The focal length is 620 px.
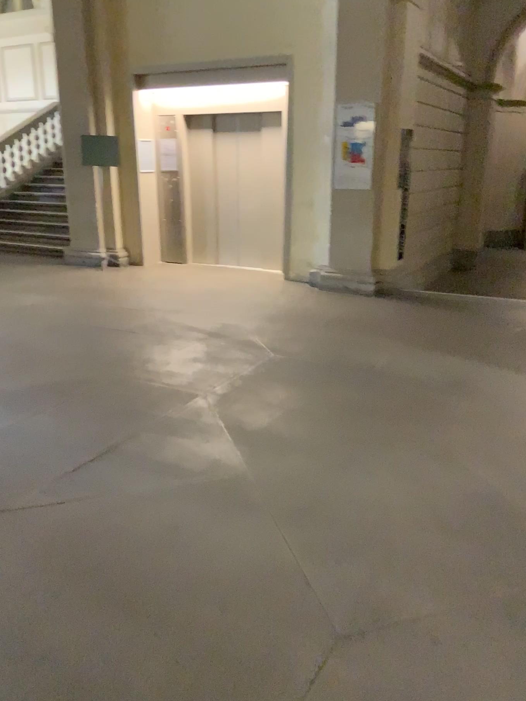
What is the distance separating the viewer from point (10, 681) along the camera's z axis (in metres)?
1.85

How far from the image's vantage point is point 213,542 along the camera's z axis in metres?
2.54

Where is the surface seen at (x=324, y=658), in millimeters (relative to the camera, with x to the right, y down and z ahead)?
(193, 967, 1950)

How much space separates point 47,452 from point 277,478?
125 cm

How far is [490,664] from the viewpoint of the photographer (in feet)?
6.35

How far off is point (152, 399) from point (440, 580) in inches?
89.1

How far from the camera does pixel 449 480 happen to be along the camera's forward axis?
304 cm

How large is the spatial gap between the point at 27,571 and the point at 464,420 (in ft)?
8.37

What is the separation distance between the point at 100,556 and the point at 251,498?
745 millimetres

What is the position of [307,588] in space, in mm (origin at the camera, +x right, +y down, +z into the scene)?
(161, 871, 2268)

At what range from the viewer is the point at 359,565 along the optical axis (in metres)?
2.40

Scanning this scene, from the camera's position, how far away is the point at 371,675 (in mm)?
1887

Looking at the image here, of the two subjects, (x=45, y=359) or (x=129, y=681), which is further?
(x=45, y=359)

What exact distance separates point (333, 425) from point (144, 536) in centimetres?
145

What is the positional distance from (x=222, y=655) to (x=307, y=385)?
8.09 ft

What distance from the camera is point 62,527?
261 centimetres

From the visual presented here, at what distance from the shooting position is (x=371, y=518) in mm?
2717

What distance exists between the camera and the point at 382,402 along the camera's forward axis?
13.1 feet

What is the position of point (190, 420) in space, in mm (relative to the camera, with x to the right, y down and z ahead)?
(-435, 421, 3731)
